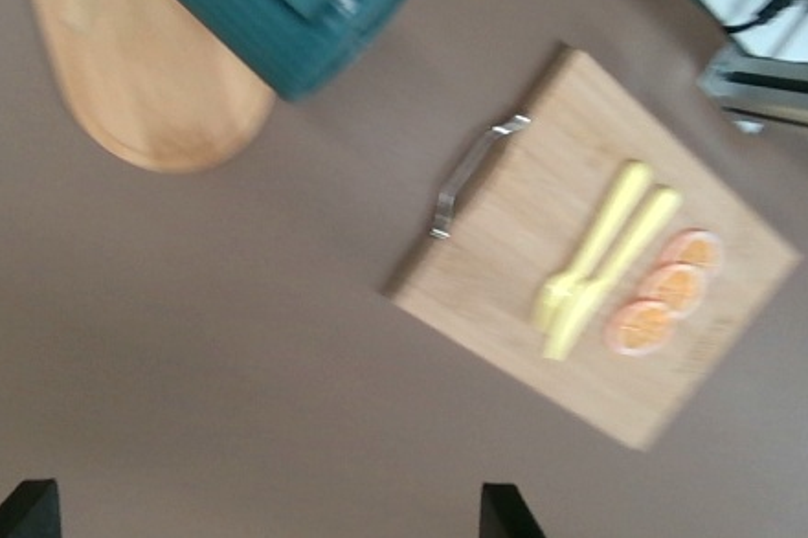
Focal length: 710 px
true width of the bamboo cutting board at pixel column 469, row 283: 236 mm
